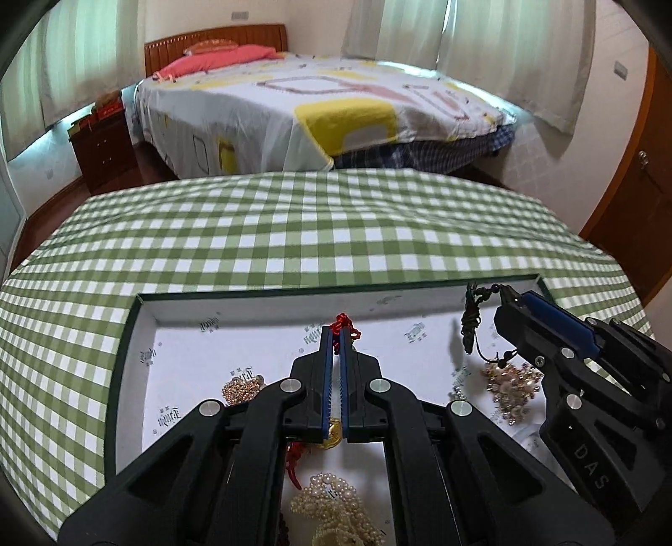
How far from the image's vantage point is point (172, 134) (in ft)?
2.32

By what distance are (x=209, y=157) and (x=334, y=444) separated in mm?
639

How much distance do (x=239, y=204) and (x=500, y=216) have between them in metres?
0.37

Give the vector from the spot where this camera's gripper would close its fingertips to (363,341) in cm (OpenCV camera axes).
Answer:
(1.9, 1.3, 4.0)

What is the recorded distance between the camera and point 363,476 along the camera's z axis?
11.3 cm

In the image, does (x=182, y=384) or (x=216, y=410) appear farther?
(x=182, y=384)

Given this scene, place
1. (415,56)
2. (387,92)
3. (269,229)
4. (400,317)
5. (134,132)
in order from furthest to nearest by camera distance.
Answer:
1. (134,132)
2. (415,56)
3. (387,92)
4. (269,229)
5. (400,317)

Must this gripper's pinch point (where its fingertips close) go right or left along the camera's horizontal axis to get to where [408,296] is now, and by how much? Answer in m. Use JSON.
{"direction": "right", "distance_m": 0.050}

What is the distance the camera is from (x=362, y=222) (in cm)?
23.7

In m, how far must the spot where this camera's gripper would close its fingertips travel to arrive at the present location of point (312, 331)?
0.04

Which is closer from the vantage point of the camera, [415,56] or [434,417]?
[434,417]

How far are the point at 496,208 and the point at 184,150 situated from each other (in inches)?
33.95

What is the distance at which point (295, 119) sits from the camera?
0.31m

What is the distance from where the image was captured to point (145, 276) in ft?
0.62

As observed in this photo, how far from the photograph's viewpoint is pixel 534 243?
25.7 cm

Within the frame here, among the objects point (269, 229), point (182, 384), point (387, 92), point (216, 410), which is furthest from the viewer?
point (387, 92)

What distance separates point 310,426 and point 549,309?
5.02 inches

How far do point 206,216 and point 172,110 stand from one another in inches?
29.53

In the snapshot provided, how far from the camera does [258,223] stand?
238 mm

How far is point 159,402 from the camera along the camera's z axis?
4.90 inches

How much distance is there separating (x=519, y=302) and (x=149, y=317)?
0.24 metres

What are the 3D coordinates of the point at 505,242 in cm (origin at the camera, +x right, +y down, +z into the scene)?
(19.1, -3.2, 24.7)

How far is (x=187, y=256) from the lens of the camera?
0.687 feet

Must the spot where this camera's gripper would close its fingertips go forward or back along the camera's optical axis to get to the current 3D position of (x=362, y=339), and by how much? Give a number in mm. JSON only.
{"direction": "forward", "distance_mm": 41}

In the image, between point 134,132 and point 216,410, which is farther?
point 134,132

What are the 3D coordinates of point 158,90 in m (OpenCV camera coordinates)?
(-0.836, -0.852, 0.769)

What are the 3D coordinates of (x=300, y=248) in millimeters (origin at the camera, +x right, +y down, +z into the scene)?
(-31, -19, 222)
